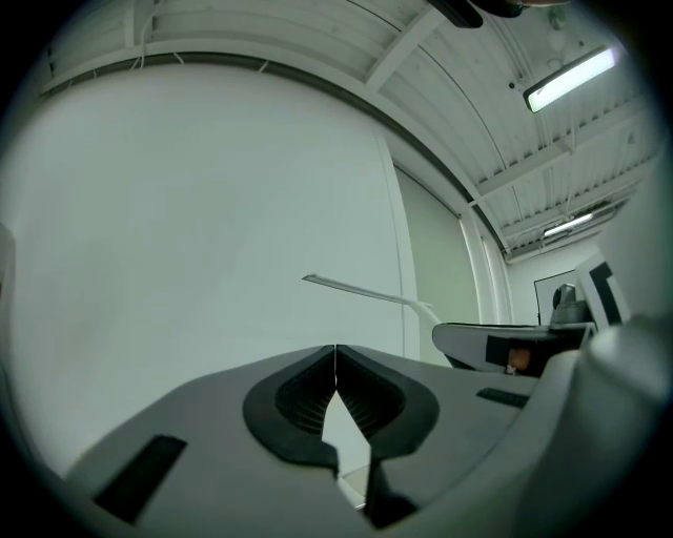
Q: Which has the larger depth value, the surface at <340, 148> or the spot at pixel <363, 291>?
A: the surface at <340, 148>
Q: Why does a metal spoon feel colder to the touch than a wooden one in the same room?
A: Metal conducts heat away from your hand faster than wood does.
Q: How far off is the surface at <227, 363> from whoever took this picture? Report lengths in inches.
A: 10.0 in
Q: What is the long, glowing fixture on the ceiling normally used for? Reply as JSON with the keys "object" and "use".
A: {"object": "ceiling light", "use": "lighting up a room"}
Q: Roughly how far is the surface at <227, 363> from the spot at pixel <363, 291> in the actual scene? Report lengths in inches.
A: 14.9 in
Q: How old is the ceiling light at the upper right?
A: Can't tell from the photo.
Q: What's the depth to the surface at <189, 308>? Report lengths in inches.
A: 9.8 in
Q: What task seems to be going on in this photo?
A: A thin, blade-like tool seems to be held up near a large white surface, perhaps to wipe it.
